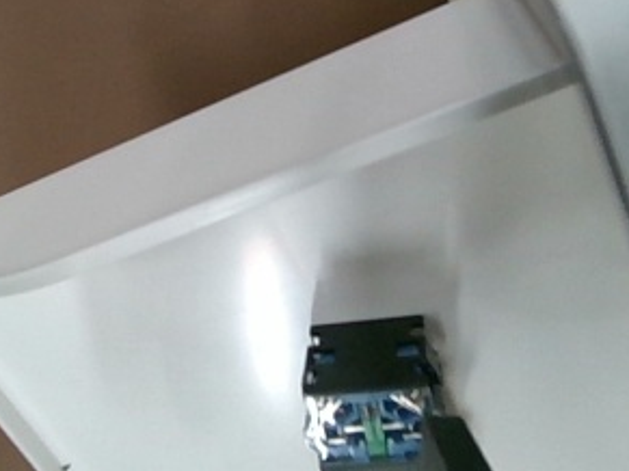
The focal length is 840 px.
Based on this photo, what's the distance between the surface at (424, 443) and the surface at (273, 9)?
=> I'd say 29.8 cm.
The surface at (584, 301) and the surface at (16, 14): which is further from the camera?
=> The surface at (16, 14), I'd say.
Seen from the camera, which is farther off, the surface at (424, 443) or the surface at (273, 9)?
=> It would be the surface at (273, 9).
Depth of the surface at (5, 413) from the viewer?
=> About 26.5 cm from the camera.
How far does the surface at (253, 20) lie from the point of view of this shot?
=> The camera is 40.8 cm from the surface at (253, 20).
